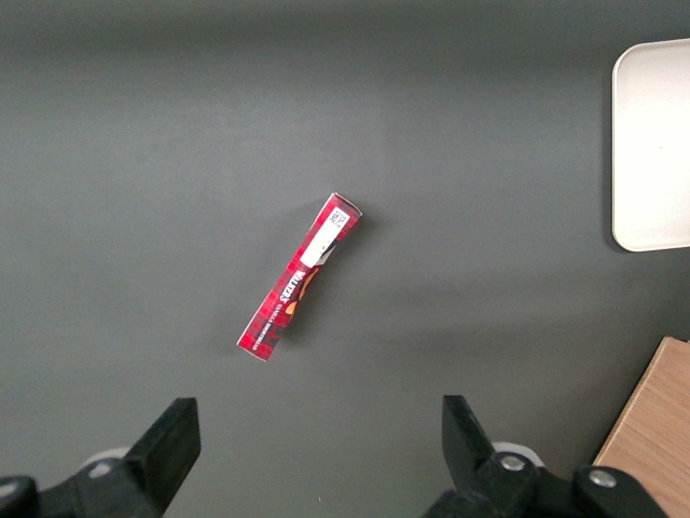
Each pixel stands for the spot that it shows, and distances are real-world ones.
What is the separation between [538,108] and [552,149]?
5.5 cm

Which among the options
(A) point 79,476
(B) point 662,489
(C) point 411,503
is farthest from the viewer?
(C) point 411,503

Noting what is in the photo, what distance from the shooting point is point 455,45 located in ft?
1.698

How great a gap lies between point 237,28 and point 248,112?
0.330ft

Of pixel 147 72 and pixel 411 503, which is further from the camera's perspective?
pixel 411 503

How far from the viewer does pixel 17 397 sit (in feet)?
1.952

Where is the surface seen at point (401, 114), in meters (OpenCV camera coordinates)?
(0.068, -0.191, 0.533)

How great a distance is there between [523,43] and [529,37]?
0.035ft

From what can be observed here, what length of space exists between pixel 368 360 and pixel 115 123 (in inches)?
18.07

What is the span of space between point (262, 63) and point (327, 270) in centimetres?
27.6

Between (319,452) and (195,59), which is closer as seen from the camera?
(195,59)

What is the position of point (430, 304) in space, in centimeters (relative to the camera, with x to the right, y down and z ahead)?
(11.3, 5.5, 57.4)

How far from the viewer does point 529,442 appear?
63.1 cm

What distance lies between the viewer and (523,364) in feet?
1.935

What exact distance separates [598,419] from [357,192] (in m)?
0.478

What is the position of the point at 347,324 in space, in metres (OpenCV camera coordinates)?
(-0.001, 0.082, 0.578)

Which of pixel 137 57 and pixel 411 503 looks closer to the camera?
pixel 137 57

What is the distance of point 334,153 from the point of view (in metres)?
0.541

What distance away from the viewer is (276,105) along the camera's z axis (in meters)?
0.531

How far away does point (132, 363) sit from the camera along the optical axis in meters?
0.586

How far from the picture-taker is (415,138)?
0.537 meters

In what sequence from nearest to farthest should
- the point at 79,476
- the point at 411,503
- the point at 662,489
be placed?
the point at 79,476, the point at 662,489, the point at 411,503

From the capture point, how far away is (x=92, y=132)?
0.537 meters
